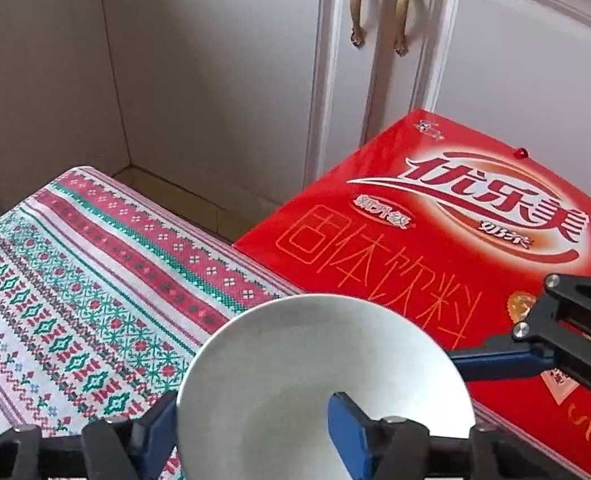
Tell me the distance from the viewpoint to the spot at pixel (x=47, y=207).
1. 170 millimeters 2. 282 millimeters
2
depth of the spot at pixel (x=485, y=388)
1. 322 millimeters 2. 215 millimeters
2
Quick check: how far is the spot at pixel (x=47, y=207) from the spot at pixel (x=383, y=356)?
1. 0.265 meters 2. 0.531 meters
1
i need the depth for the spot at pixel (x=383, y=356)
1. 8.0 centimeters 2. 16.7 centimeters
2
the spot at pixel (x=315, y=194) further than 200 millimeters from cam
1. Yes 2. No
1
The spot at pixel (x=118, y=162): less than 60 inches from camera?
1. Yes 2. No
1
